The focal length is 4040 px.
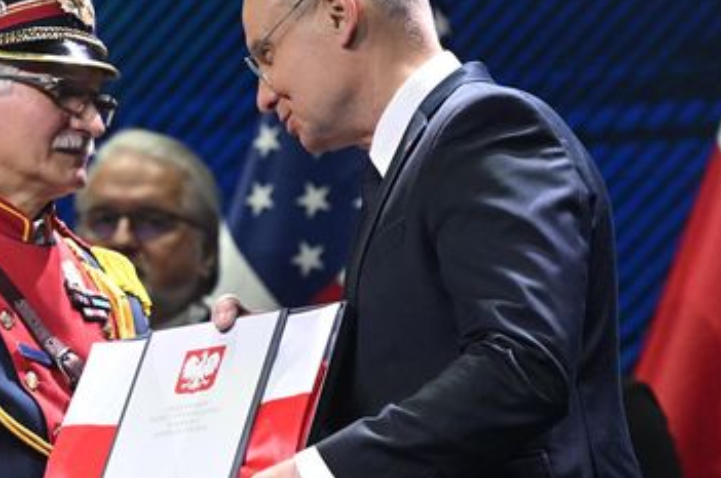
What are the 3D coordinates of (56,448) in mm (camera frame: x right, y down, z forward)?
(-388, 268, 5146)

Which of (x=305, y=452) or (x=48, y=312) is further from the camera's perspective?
(x=48, y=312)

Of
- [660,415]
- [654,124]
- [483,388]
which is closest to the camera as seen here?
[483,388]

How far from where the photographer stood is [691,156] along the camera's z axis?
10698 mm

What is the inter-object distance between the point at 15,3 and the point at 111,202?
3553 mm

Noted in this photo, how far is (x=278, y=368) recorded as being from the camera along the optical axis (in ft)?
16.1

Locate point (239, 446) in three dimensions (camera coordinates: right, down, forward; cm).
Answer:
(-14, 25, 478)

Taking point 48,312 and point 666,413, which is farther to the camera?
point 666,413

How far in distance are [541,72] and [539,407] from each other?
6.26 metres

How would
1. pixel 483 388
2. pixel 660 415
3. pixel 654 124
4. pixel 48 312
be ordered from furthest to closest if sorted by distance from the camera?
pixel 654 124
pixel 660 415
pixel 48 312
pixel 483 388

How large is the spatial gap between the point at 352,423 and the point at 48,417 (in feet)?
2.13

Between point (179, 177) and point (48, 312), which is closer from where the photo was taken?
point (48, 312)

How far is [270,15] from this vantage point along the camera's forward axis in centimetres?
523

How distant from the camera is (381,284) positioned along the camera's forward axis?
4.80 metres

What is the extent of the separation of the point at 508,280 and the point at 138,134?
4958 mm

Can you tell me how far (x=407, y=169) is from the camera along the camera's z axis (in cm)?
489

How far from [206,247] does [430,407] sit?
188 inches

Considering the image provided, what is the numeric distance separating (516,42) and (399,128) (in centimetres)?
573

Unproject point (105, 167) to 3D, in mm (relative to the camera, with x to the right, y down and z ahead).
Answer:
(-588, -166, 9319)

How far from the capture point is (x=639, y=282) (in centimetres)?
1065

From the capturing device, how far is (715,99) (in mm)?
10709

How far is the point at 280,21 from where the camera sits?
17.1 ft

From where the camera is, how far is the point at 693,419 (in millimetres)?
9384
